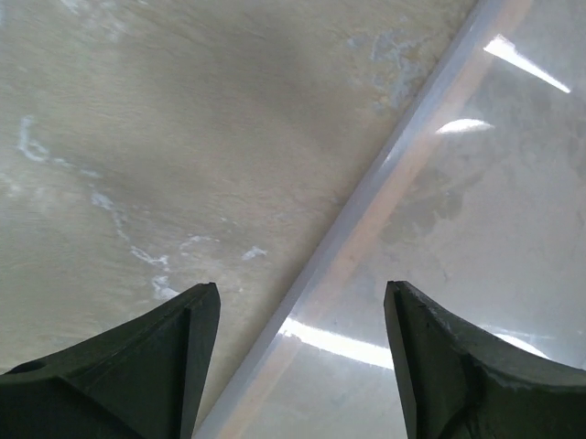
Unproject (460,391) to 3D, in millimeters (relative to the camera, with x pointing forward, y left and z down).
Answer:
(77, -34, 35)

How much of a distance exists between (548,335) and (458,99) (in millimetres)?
233

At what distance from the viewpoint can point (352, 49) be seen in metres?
0.185

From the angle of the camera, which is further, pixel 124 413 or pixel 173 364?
pixel 173 364

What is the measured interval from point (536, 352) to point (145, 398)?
0.341 meters

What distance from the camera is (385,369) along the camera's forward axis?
273 mm

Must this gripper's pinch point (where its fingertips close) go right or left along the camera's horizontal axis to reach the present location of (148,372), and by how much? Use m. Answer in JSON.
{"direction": "left", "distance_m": 0.037}

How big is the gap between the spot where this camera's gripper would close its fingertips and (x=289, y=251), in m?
0.070

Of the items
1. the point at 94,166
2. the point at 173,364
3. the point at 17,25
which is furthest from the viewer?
the point at 94,166

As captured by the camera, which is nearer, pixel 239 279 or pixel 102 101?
pixel 102 101

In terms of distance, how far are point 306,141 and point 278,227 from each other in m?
0.047

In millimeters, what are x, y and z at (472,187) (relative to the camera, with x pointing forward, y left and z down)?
(235, -111, -20)

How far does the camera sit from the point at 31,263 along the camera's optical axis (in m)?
0.183

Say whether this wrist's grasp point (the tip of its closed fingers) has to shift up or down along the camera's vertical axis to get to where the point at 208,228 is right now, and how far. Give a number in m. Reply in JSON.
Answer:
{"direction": "up", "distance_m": 0.022}

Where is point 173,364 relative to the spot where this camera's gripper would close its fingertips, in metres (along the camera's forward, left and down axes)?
(-0.043, 0.035, 0.012)

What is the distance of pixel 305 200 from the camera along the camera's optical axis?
20.8 centimetres

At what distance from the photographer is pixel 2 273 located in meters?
0.182

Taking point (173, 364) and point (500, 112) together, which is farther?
point (500, 112)

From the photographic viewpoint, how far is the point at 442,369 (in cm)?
8.7

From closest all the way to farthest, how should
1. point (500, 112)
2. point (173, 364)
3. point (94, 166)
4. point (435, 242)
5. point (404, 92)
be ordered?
point (173, 364), point (94, 166), point (404, 92), point (500, 112), point (435, 242)

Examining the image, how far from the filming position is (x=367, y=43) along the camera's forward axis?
7.32 inches

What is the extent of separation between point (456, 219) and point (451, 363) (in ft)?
0.578

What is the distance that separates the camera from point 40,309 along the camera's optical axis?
0.630 ft

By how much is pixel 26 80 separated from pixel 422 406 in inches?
7.12

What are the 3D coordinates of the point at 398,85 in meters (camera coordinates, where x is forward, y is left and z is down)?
(0.198, -0.054, -0.069)

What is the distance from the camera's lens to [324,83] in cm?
18.8

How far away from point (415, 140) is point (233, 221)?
0.353 feet
